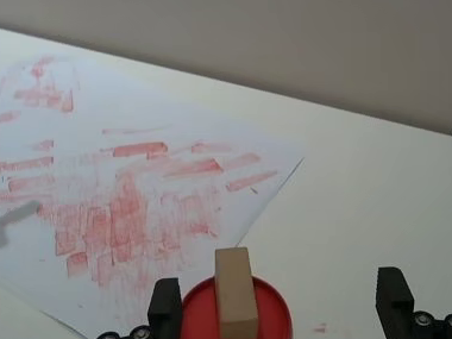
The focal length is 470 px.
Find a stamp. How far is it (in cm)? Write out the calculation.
Position in the image: (233, 297)
Opposite edges: (217, 300), (255, 297)
Apparent span = √((255 - 217)² + (300 - 297)²) = 38 px
Real span ≈ 1.9 cm
Distance from the camera = focal length × real span / apparent span = 470 × 1.9 / 38 = 23.5 cm
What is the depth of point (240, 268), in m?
0.246
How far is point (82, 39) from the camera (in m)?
0.490
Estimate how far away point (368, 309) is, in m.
0.284
